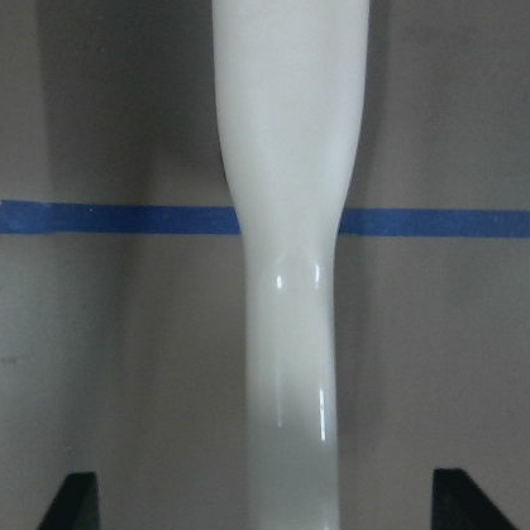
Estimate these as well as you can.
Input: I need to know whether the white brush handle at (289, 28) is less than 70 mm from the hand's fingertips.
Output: no
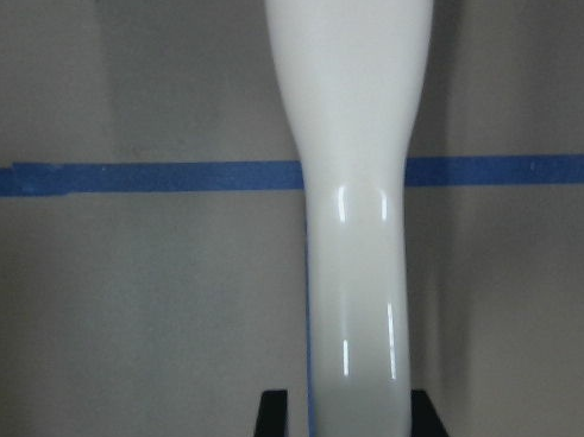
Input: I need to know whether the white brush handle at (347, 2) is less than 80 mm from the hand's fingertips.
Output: no
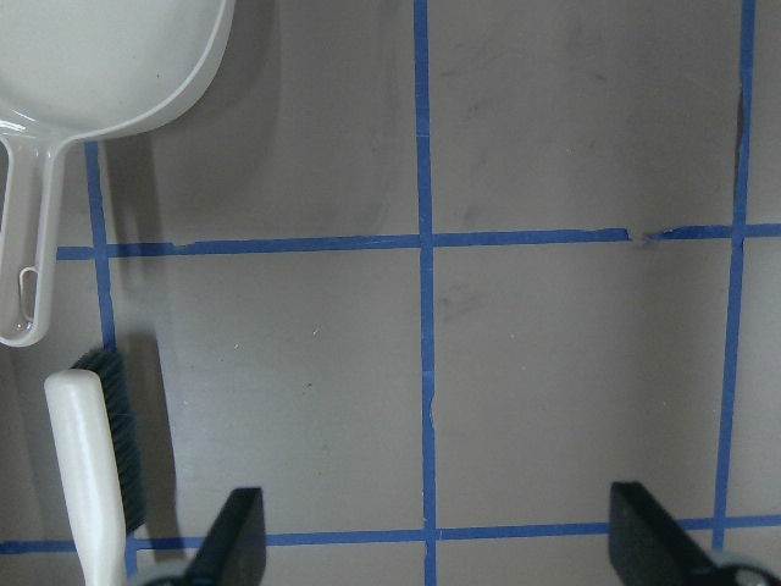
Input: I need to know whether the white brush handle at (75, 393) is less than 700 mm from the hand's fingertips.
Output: yes
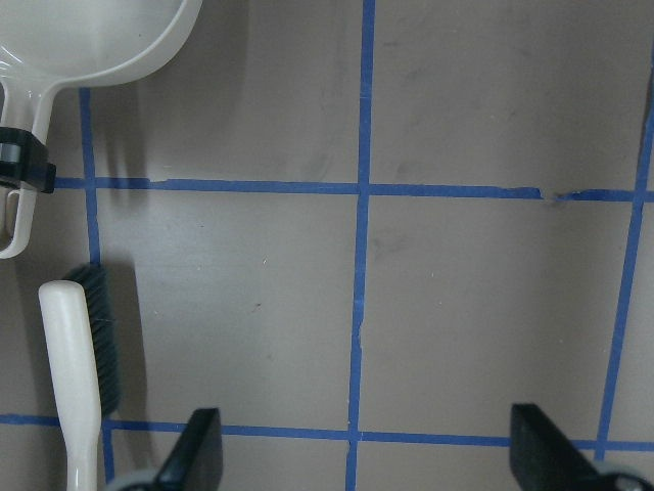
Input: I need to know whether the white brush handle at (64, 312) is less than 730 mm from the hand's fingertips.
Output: yes
